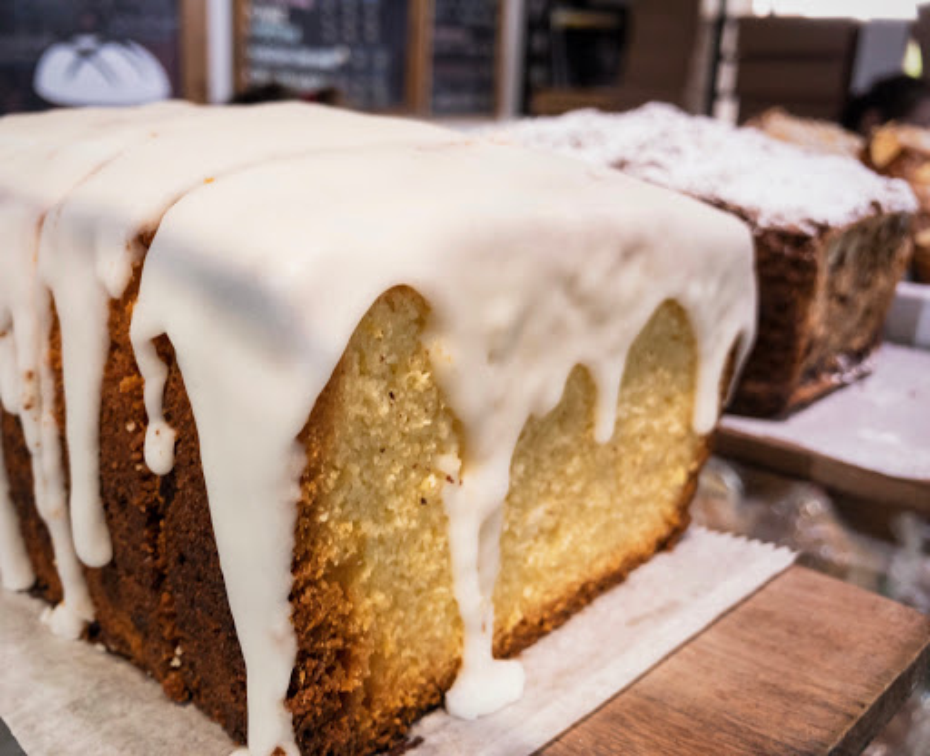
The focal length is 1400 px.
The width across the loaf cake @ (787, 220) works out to 0.102 metres.
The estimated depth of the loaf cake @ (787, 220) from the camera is 0.495 metres.
